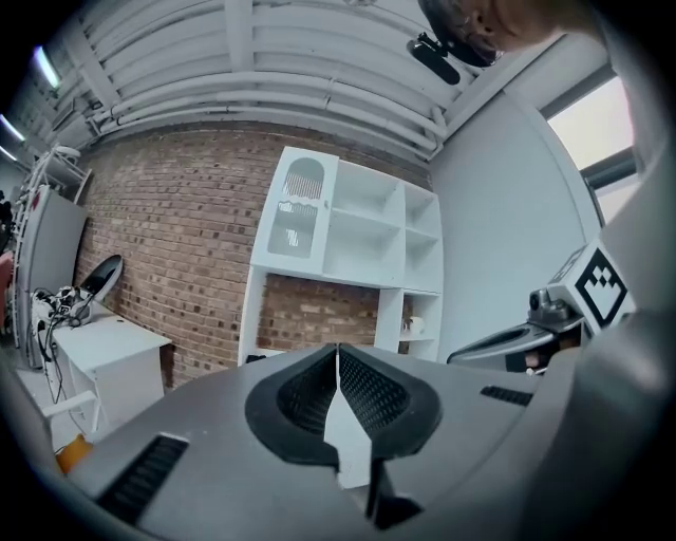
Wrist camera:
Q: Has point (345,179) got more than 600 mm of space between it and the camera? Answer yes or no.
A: Yes
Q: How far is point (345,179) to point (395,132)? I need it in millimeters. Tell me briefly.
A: The distance of point (345,179) from point (395,132) is about 725 mm.
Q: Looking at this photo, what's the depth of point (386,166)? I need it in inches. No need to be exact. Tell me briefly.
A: Point (386,166) sits 51 in from the camera.
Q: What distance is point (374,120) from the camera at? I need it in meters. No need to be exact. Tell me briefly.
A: The camera is separated from point (374,120) by 0.97 m.
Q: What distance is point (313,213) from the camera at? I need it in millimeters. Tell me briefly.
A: Relative to the camera, point (313,213) sits at a depth of 700 mm.
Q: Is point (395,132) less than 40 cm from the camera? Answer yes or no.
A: No
